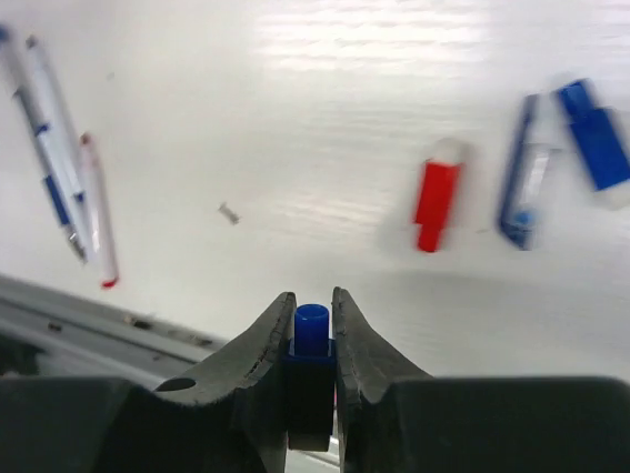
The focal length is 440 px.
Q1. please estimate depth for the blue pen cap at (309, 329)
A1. about 0.114 meters

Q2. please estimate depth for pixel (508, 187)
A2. about 0.146 meters

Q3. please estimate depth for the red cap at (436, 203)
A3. about 0.151 meters

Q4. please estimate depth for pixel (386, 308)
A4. about 0.186 meters

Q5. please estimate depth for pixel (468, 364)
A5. about 0.175 meters

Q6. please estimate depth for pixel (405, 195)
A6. about 0.168 meters

